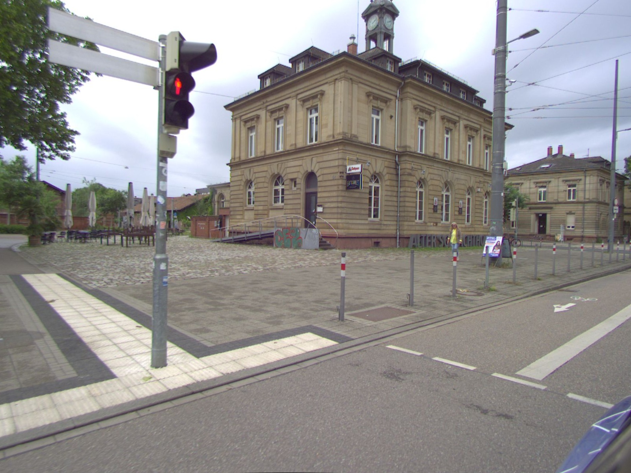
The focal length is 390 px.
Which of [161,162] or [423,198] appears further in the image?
[423,198]

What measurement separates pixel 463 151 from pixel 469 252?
399 inches

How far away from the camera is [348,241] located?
72.3 feet

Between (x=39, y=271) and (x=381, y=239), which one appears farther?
(x=381, y=239)

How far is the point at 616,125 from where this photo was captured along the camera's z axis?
29.4m

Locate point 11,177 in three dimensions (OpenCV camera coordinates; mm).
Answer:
(-32530, -6013, 39775)

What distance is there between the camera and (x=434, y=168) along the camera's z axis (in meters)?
26.8

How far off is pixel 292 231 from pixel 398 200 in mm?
7449

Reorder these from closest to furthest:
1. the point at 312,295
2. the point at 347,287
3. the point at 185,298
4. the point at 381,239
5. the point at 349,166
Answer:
1. the point at 185,298
2. the point at 312,295
3. the point at 347,287
4. the point at 349,166
5. the point at 381,239

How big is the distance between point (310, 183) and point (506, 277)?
1419 centimetres

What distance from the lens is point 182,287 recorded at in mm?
9381

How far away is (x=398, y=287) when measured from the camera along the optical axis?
32.5ft

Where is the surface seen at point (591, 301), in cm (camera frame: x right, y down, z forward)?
(614, 139, 917)

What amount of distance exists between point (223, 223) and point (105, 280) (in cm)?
2189

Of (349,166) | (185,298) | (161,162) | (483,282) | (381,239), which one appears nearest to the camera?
(161,162)

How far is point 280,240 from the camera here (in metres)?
22.9

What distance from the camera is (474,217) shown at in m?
31.2

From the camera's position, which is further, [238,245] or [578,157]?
[578,157]

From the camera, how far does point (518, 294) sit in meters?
9.67

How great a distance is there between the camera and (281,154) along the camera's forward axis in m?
25.3

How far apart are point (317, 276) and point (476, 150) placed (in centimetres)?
2416

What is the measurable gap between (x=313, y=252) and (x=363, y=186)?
6.00m

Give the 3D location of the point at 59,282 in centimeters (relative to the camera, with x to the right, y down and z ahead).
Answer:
(-669, 117, 984)
